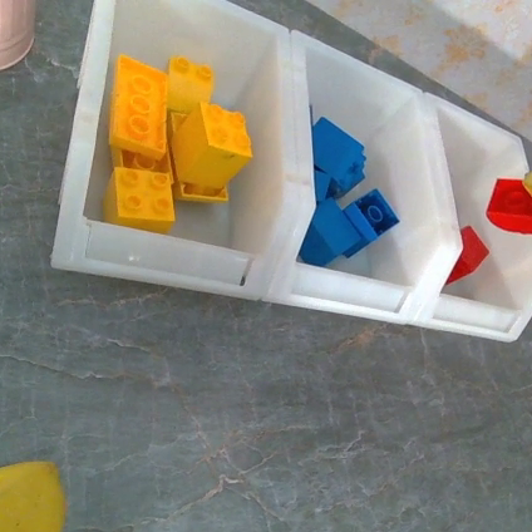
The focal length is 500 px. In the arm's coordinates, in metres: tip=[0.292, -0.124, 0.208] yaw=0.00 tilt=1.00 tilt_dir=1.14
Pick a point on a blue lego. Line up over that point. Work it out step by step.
Blue lego: at (339, 157)
Going straight down, the gripper lands at: (95, 509)
Offset right in the picture: about 0.117 m
Offset up in the picture: about 0.228 m
Picture right, in the arm's axes = (cos(yaw), sin(yaw)) = (cos(0.00), sin(0.00)) = (1.000, 0.000)
Picture up, in the arm's axes = (-sin(yaw), cos(yaw)) = (0.000, 1.000)
Move = offset right * picture right + offset up * picture up = 0.117 * (1.000, 0.000) + 0.228 * (0.000, 1.000) = (0.117, 0.228) m
New position = tip + move = (0.292, -0.124) + (0.117, 0.228) = (0.409, 0.104) m
Distance to move = sqrt(0.117^2 + 0.228^2) = 0.256 m
Lined up to begin with (within 0.02 m)? 0.256 >= 0.02, so no
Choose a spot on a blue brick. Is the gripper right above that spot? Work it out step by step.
Blue brick: at (369, 213)
Going straight down, the gripper lands at: (95, 509)
Offset right in the picture: about 0.153 m
Offset up in the picture: about 0.200 m
Picture right, in the arm's axes = (cos(yaw), sin(yaw)) = (cos(0.00), sin(0.00)) = (1.000, 0.000)
Picture up, in the arm's axes = (-sin(yaw), cos(yaw)) = (0.000, 1.000)
Move = offset right * picture right + offset up * picture up = 0.153 * (1.000, 0.000) + 0.200 * (0.000, 1.000) = (0.153, 0.200) m
New position = tip + move = (0.292, -0.124) + (0.153, 0.200) = (0.445, 0.076) m
Distance to move = sqrt(0.153^2 + 0.200^2) = 0.252 m
Lined up (within 0.02 m)? 0.252 >= 0.02, so no
